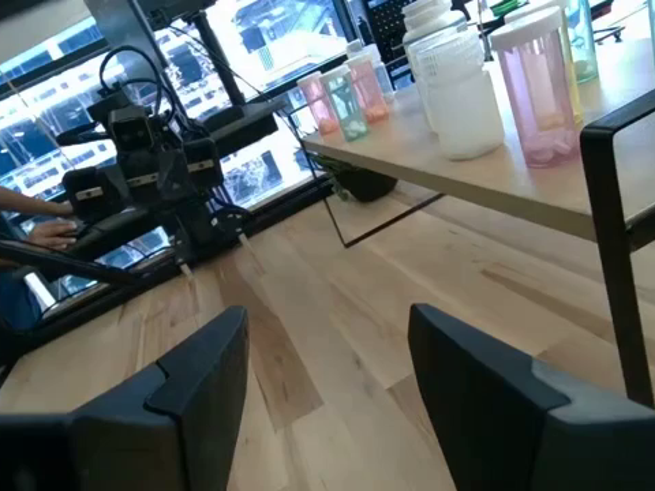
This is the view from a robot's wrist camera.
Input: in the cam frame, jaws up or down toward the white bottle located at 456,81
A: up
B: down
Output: A
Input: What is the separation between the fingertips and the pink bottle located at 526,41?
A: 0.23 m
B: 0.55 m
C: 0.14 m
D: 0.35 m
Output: C
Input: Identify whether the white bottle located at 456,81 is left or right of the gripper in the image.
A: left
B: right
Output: B
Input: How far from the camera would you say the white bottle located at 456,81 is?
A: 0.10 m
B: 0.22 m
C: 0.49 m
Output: B
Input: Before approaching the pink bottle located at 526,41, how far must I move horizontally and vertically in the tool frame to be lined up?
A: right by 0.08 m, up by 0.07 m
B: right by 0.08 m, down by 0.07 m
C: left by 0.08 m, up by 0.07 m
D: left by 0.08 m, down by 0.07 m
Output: A
